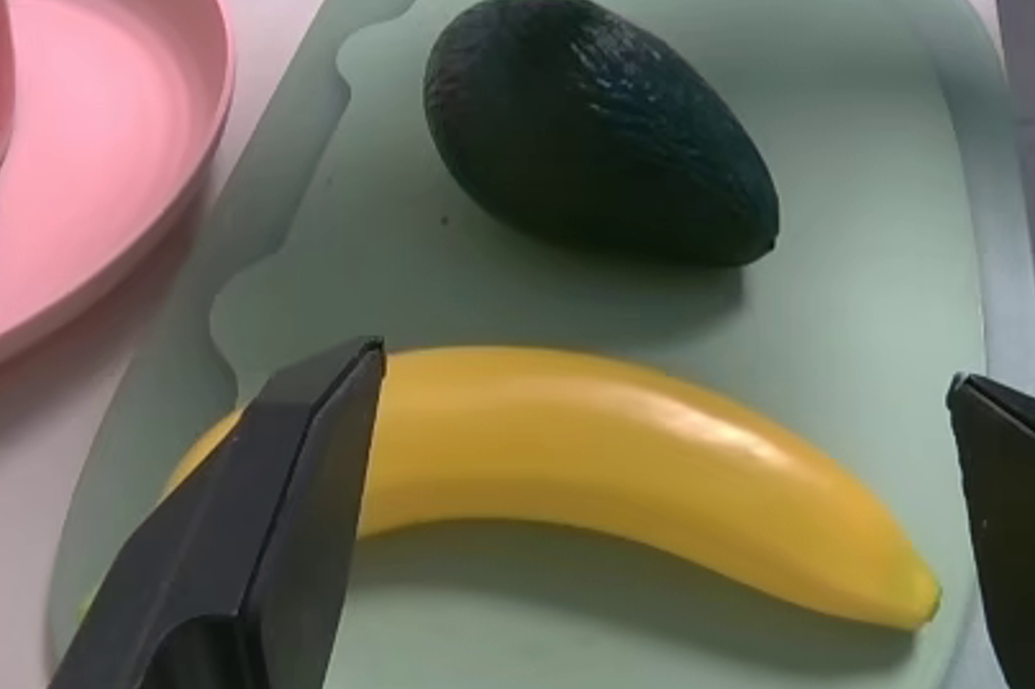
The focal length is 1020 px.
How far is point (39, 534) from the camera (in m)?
0.198
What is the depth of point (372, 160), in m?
0.256
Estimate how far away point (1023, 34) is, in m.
1.516
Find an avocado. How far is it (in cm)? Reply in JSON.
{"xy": [587, 137], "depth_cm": 20.4}
